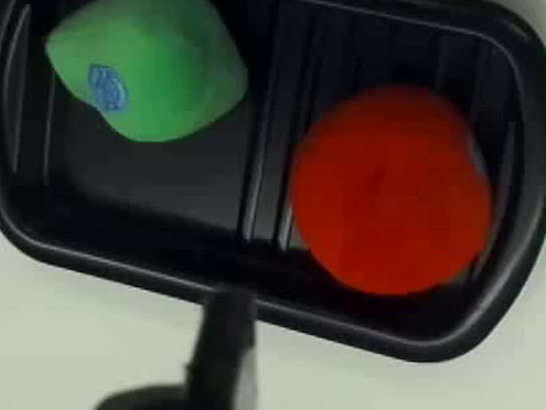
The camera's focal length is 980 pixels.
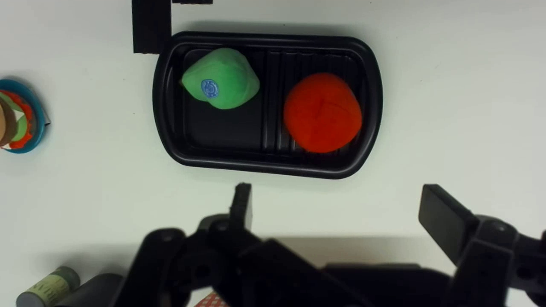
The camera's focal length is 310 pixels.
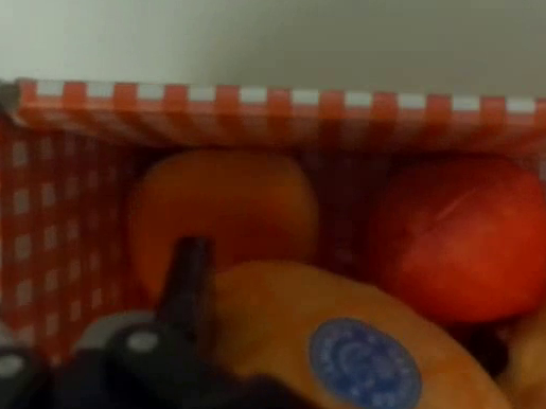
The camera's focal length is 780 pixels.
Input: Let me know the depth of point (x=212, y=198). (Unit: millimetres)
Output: 207 millimeters
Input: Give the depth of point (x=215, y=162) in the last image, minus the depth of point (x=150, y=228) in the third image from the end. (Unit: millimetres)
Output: -252 millimeters
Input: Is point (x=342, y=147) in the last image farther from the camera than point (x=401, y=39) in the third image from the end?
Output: no
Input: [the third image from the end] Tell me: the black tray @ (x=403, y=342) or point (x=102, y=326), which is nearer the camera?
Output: the black tray @ (x=403, y=342)
